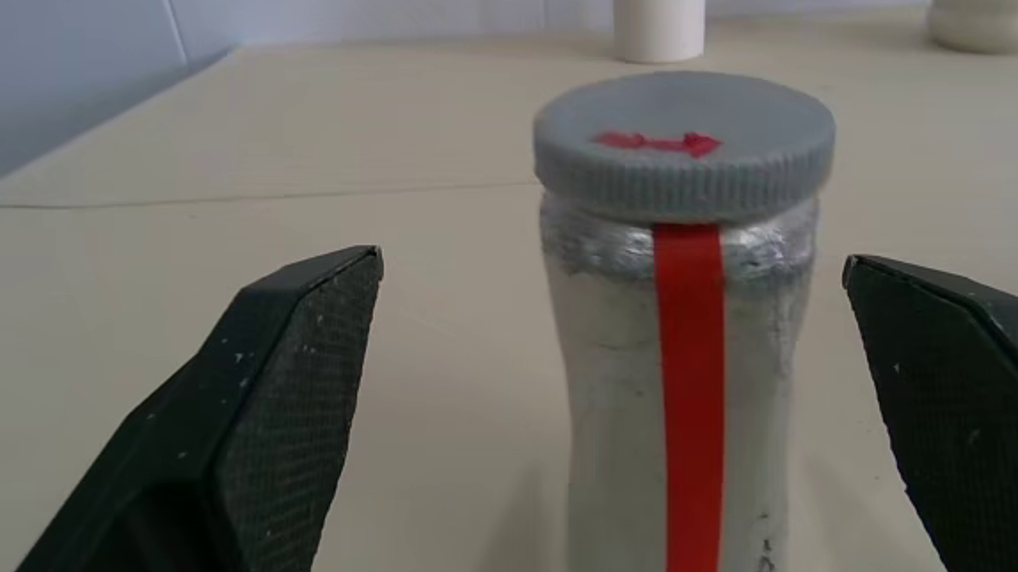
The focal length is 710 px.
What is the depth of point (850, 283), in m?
0.106
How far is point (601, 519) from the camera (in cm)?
12.8
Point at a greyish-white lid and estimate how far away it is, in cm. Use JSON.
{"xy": [684, 146], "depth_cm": 9.4}
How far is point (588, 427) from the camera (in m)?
0.118
